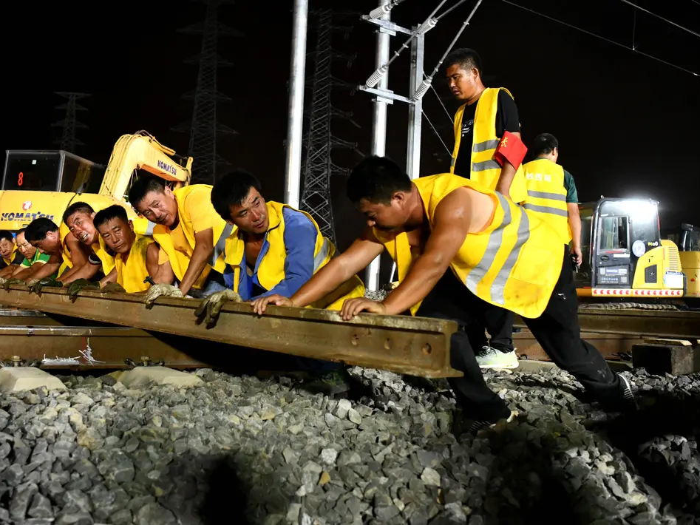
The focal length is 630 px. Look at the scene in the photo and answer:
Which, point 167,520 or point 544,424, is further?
point 544,424

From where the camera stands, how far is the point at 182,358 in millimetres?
4257

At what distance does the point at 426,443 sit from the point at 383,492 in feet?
1.53

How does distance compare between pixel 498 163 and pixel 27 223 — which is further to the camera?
pixel 27 223

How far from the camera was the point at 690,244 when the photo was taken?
1419 cm

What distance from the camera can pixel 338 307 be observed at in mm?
3970

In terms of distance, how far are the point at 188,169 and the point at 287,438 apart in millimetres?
11088

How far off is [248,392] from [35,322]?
8.85 feet

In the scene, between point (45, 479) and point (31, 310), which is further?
point (31, 310)

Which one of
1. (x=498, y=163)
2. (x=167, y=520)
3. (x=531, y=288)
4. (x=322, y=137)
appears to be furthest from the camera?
(x=322, y=137)

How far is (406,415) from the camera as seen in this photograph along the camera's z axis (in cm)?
305

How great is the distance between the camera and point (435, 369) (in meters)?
2.17

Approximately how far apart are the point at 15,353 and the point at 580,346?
3.26m

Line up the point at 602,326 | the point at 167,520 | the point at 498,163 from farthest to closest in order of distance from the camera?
the point at 602,326 → the point at 498,163 → the point at 167,520

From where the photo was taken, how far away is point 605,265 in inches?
442

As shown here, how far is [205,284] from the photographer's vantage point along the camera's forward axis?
521cm

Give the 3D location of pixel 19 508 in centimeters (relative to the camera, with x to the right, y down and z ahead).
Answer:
(-98, 73, 185)

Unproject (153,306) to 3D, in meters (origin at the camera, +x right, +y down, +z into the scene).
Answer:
(-1.20, 0.27, 3.81)

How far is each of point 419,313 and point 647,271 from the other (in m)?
9.60

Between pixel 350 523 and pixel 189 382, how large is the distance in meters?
1.74

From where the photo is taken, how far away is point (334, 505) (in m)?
2.14

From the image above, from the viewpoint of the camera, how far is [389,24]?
12419 mm

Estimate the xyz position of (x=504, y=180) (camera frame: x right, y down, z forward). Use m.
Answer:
(0.87, -0.46, 3.58)
